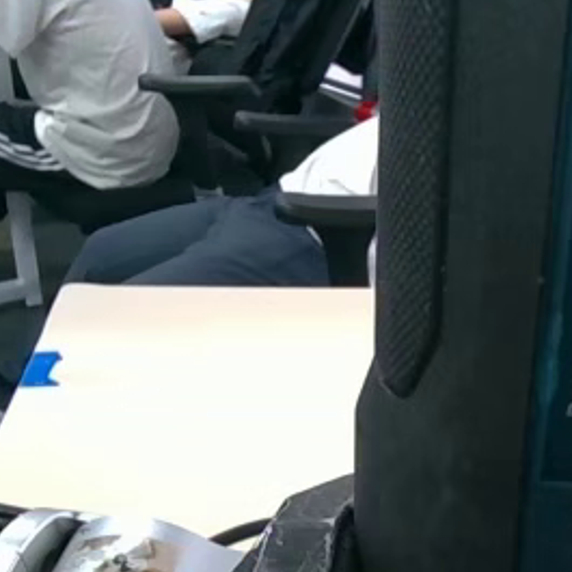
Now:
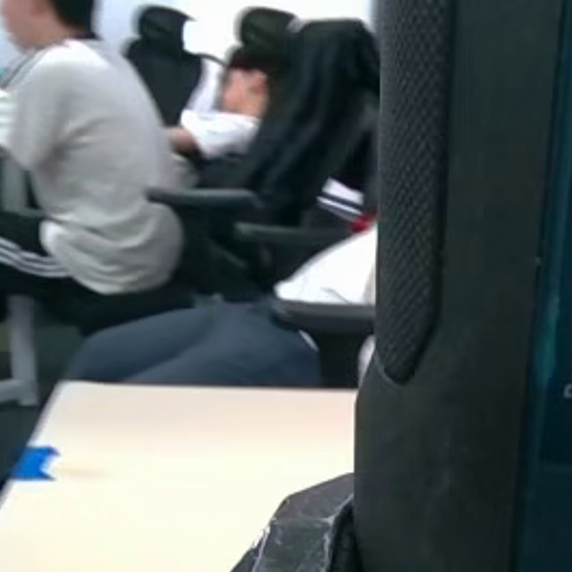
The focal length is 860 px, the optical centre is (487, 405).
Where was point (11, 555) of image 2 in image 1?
[22, 464]
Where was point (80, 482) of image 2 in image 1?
[86, 388]
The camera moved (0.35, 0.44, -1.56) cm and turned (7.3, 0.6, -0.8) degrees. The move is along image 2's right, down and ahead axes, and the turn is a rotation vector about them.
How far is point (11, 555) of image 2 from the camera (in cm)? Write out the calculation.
Same point in image 1: (22, 464)
Lens distortion: small
With the camera's turn undone = (22, 464) rotated by (-7.3, -0.6, 0.8) degrees = (1, 570)
Parallax in y = 570 - 555 = 15 px
Pixels from centre = 570 - 405 = 165 px
Depth = (focal length * move down - pixels from centre * move ahead) / parallax = (860 * 0.44 - 165 * (-1.56)) / 15 = (378.4 - (-257.4)) / 15 = 635.8 / 15 = 42.4 cm
